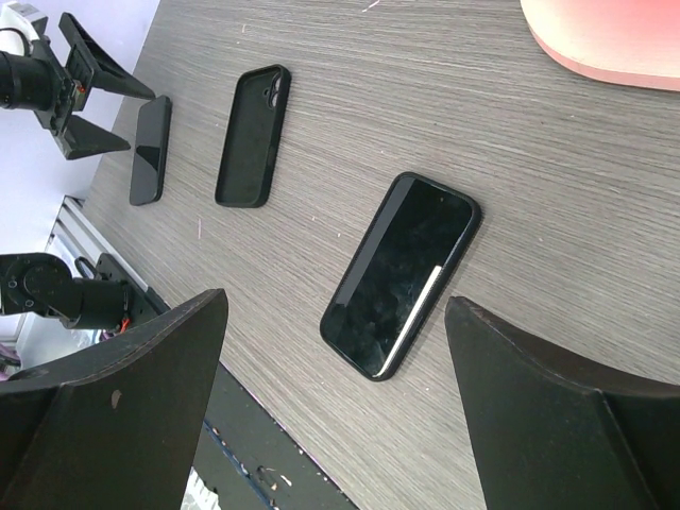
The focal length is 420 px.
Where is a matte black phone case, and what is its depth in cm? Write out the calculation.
Position in the image: (256, 121)
Opposite edges: (239, 206), (266, 68)
Size in pixels = sqrt((266 - 239)^2 + (206 - 68)^2) = 141 px
Real size ≈ 15.1 cm
Depth = focal length * real size / size in pixels = 420 * 15.1 / 141 = 45.0 cm
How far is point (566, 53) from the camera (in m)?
0.245
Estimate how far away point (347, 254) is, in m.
0.349
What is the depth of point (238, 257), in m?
0.429
